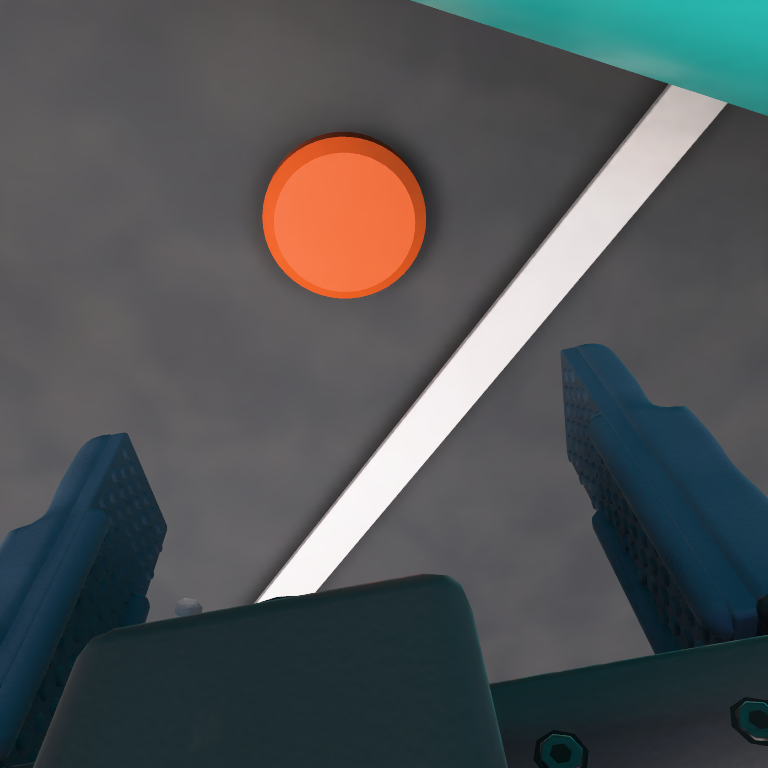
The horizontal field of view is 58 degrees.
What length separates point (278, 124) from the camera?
11.44 inches

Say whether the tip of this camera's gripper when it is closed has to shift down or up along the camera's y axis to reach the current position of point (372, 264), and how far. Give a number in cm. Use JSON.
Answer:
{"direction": "up", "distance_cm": 6.5}

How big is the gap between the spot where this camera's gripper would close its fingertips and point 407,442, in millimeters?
204

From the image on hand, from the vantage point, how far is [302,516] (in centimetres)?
39.1

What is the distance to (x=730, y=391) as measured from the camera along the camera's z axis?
1.205 ft

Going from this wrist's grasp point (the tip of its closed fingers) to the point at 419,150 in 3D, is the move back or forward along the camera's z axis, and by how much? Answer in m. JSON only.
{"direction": "forward", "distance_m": 0.141}

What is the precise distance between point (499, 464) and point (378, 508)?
2.77 inches

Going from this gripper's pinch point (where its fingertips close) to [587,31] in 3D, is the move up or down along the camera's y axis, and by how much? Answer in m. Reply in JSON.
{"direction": "up", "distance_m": 0.081}

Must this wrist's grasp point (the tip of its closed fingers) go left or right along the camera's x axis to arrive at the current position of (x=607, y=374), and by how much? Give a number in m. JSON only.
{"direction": "right", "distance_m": 0.050}

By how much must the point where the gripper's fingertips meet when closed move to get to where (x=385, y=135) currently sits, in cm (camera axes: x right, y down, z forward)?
(0.7, -11.8, 13.8)

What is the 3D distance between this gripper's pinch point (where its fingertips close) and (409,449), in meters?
0.207

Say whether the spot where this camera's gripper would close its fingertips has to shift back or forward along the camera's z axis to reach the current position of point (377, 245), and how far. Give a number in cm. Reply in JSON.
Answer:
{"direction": "forward", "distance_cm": 14.2}

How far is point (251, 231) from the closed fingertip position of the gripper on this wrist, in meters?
0.182

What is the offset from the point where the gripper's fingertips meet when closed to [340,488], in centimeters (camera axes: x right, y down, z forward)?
(-1.7, 4.4, 22.5)

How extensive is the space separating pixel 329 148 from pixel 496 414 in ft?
0.529

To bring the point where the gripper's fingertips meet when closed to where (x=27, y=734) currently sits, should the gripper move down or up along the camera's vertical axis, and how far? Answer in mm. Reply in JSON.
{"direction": "down", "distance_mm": 36}

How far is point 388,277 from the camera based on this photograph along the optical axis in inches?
12.09

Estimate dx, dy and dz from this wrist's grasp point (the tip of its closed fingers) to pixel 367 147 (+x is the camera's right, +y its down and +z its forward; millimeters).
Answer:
(0, -109, 125)

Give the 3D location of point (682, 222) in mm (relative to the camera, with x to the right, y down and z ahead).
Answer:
(138, -74, 321)

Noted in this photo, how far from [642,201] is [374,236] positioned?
11.9 centimetres
